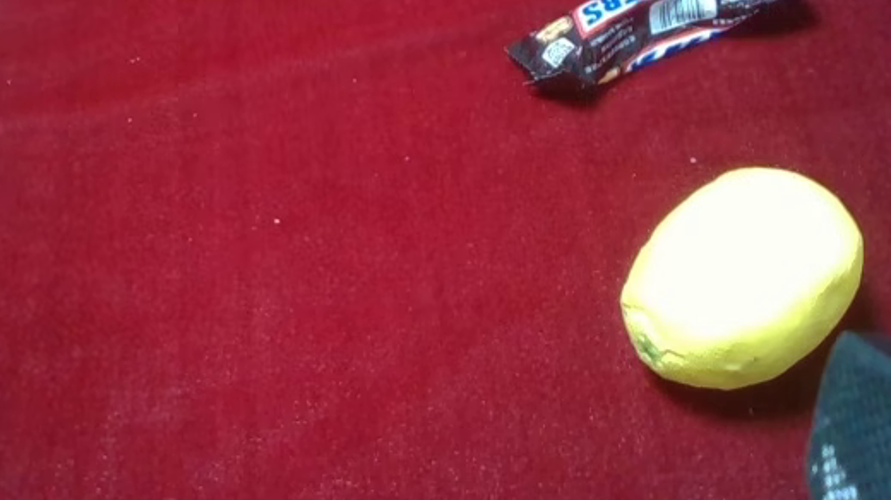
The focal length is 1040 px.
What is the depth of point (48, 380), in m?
0.375
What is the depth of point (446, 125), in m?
0.415
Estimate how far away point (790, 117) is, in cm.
40.2
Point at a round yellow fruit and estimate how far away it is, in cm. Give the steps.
Position in the image: (741, 278)
Edges: (652, 371), (831, 191)
Size in the image = √((831 − 652)² + (371 − 191)²) = 254 px
Real size ≈ 8.0 cm
Depth = focal length × real size / size in the image = 1040 × 8.0 / 254 = 32.8 cm
